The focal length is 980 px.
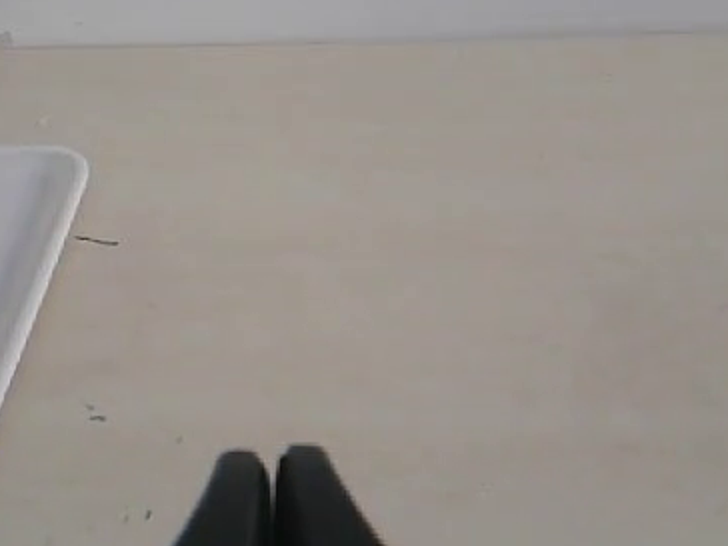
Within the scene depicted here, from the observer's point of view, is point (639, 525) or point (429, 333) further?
point (429, 333)

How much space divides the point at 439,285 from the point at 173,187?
0.158 meters

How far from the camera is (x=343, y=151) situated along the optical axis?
1.788 ft

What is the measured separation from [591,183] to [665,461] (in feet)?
0.630

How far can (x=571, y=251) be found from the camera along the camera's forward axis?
470mm

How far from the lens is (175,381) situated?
391 millimetres

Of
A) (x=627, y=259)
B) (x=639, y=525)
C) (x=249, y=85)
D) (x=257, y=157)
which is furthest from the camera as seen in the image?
(x=249, y=85)

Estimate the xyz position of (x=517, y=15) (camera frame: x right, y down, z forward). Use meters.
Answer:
(0.099, -0.169, 0.658)

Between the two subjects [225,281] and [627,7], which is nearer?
[225,281]

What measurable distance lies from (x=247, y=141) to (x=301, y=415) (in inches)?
8.78

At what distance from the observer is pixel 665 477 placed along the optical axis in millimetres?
360

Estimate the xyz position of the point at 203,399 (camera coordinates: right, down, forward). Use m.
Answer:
(-0.063, 0.050, 0.383)

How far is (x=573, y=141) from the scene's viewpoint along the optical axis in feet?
1.833

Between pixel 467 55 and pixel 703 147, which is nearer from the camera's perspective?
pixel 703 147

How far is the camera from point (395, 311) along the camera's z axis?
43.1cm

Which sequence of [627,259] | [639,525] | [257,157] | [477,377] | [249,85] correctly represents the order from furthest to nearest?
[249,85] → [257,157] → [627,259] → [477,377] → [639,525]

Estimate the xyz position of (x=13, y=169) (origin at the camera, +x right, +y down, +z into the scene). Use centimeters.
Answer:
(-19.0, -5.7, 52.1)

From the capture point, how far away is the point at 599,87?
2.014 ft

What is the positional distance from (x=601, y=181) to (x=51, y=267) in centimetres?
28.0

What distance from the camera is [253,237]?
474 millimetres

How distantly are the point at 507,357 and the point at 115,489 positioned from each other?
165 mm

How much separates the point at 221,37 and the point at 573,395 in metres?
0.382

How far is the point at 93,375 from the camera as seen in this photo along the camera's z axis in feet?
1.288
